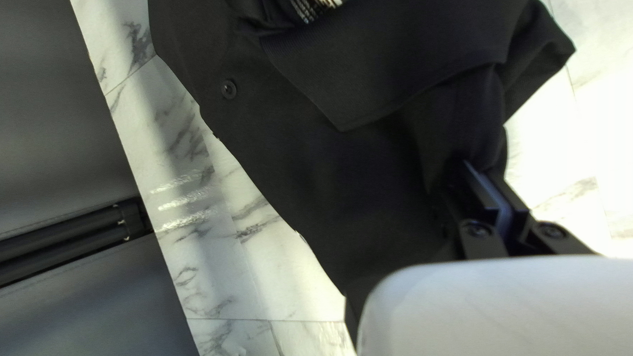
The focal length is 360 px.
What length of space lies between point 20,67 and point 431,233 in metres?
0.497

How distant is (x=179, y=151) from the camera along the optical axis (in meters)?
0.397

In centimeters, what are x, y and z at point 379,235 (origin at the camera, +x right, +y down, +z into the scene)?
(3.1, 2.5, 18.1)

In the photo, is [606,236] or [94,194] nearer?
[606,236]

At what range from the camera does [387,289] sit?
7.3 centimetres

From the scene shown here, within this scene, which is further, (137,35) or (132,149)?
(132,149)

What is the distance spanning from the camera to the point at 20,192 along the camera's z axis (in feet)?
1.257

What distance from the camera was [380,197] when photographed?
177 millimetres

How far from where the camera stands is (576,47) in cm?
18.8

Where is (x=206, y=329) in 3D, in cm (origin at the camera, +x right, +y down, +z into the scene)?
(-14.3, 18.3, 45.7)

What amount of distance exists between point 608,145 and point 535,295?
0.565ft

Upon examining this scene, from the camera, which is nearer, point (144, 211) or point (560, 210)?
point (560, 210)

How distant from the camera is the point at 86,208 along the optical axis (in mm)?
426

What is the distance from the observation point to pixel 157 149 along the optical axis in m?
0.419

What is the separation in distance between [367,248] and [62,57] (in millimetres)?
477

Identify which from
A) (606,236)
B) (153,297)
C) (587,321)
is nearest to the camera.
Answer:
(587,321)

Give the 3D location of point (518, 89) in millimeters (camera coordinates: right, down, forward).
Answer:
(111, -54, 198)

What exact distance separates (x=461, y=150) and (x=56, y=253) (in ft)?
1.434

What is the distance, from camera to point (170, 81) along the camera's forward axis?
375 millimetres

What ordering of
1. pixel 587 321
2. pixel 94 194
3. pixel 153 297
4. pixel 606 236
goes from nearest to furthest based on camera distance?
pixel 587 321 < pixel 606 236 < pixel 94 194 < pixel 153 297

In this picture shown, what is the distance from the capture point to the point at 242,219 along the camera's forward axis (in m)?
0.367

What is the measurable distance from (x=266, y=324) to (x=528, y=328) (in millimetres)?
362

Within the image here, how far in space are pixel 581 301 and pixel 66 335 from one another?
0.481m
